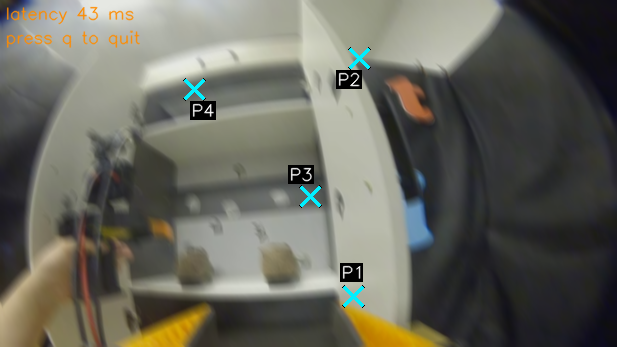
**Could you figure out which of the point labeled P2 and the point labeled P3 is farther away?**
the point labeled P2

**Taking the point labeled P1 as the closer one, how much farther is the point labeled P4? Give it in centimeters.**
around 34.1 centimeters

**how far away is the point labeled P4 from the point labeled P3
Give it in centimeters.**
around 53.2 centimeters

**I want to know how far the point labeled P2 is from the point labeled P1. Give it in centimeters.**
around 250.3 centimeters

